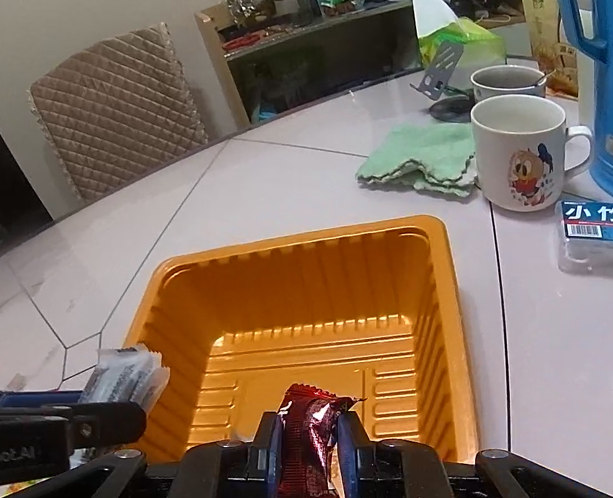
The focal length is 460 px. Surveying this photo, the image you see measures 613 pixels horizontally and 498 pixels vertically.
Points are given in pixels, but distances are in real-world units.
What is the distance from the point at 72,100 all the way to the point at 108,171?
0.237m

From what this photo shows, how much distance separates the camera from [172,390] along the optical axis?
0.304 metres

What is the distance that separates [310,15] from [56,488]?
123.0 centimetres

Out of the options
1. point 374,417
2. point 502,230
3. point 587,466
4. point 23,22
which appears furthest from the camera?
point 23,22

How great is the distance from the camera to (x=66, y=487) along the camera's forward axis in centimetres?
6.9

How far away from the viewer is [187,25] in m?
1.308

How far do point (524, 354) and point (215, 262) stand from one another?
0.749 ft

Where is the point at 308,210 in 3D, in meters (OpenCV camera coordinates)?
(0.002, -0.040, 0.484)

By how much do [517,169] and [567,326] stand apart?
0.137m

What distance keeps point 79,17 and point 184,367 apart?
4.419 feet

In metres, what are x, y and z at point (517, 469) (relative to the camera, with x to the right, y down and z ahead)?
(0.042, 0.042, 0.077)

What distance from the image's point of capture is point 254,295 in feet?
1.140

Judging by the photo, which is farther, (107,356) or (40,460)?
(107,356)

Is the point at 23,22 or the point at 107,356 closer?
the point at 107,356

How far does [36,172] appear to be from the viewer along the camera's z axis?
141.0cm

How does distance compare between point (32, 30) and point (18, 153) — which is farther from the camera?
point (18, 153)

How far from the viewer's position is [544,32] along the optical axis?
502 millimetres

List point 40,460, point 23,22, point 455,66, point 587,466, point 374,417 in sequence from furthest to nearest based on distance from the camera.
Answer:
point 23,22, point 455,66, point 374,417, point 587,466, point 40,460

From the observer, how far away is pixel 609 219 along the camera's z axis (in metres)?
0.305

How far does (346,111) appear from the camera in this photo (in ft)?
2.206

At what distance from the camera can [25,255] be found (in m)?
0.643

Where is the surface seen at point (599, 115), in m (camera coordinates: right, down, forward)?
(0.267, -0.132, 0.357)

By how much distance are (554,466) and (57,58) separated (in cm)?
156.8
